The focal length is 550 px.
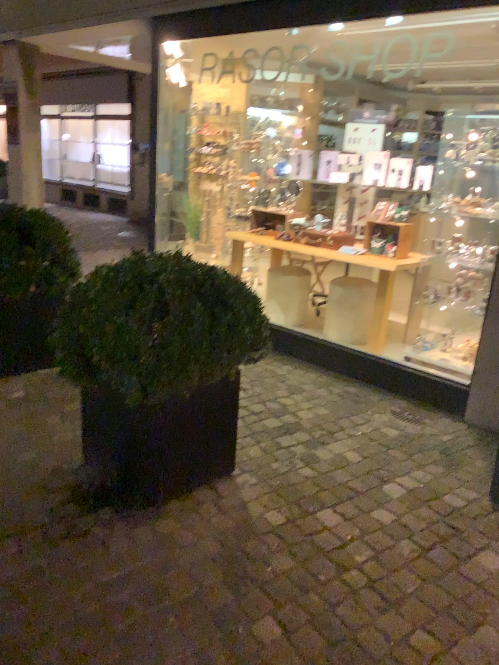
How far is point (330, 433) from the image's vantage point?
9.43 ft

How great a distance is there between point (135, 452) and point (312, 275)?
289cm

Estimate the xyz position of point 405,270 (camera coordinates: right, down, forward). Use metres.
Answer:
(1.20, -0.42, 4.19)

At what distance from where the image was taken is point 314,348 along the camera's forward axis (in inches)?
154

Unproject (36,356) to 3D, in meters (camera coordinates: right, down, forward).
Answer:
(-1.33, 0.19, 3.45)

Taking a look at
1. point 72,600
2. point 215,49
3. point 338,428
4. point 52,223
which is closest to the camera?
point 72,600

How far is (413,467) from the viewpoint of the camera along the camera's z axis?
258 cm

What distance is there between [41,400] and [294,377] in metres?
1.55

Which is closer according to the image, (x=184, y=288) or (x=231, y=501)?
(x=184, y=288)

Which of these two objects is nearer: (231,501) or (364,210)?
(231,501)

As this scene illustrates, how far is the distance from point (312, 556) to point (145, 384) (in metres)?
0.85

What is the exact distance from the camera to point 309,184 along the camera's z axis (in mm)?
4883

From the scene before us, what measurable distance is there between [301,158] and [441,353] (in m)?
2.02

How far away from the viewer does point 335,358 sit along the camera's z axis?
12.4 feet

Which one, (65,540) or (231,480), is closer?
(65,540)

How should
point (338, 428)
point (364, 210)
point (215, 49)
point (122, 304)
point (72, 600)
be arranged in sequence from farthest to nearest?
1. point (364, 210)
2. point (215, 49)
3. point (338, 428)
4. point (122, 304)
5. point (72, 600)

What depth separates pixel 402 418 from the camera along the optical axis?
122 inches

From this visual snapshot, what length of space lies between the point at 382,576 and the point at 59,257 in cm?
251

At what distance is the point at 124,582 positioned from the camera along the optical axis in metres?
1.79

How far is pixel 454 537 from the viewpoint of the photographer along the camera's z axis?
2096mm

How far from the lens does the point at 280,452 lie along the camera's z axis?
8.76ft

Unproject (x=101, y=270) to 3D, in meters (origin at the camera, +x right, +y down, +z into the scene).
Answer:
(-0.57, -0.21, 2.14)

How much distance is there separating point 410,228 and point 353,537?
2.66 m
